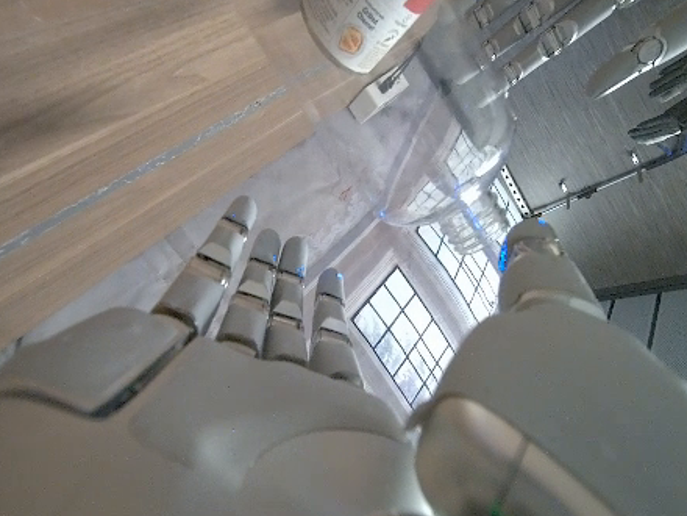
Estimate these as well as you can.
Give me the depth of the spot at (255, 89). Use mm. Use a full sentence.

Measured from the camera, the spot at (255, 89) is 321 millimetres away.

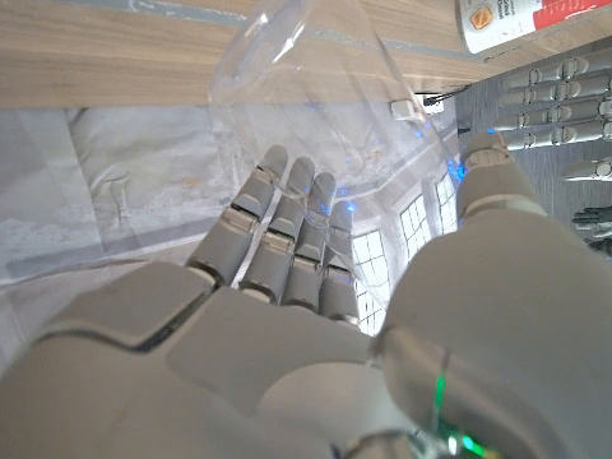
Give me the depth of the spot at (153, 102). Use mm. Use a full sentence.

Measured from the camera, the spot at (153, 102) is 450 millimetres away.

